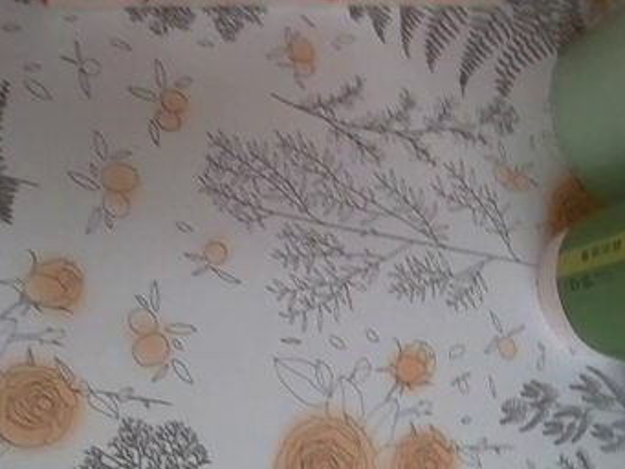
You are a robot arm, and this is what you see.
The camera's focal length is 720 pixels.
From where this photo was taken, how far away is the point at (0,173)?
around 232 mm
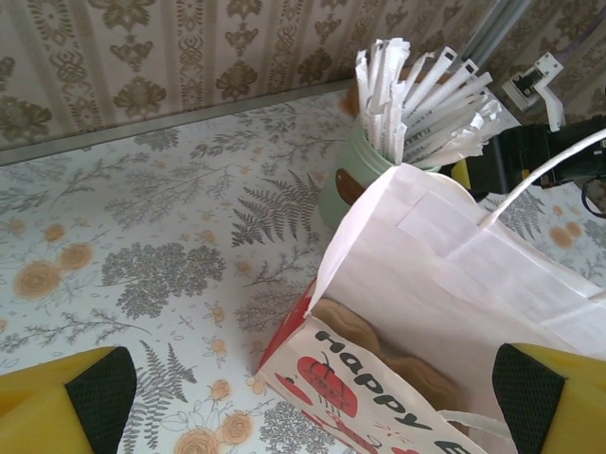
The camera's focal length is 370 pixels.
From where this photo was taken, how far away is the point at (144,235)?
around 431 mm
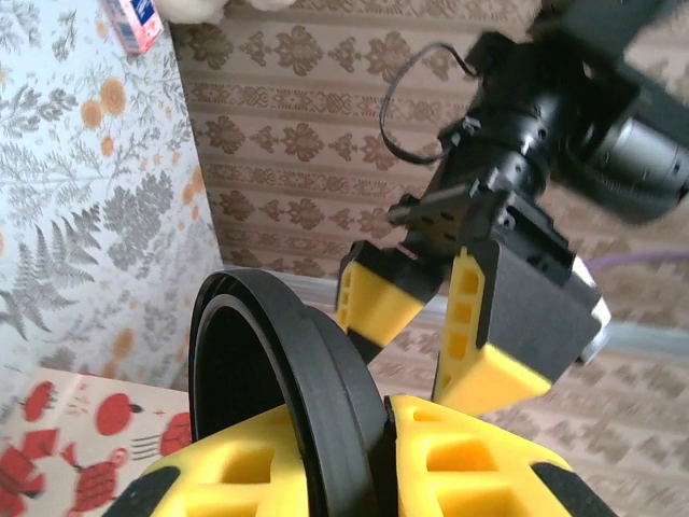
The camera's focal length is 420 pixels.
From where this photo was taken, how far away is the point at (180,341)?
around 696 mm
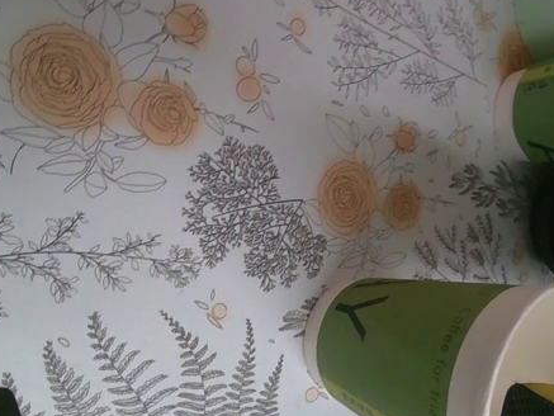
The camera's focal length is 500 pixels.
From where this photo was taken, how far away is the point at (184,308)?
around 214 mm
